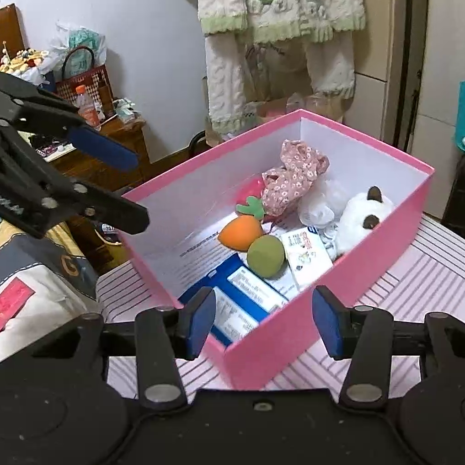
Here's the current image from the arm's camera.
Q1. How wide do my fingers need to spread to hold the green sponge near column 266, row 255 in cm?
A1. approximately 3.9 cm

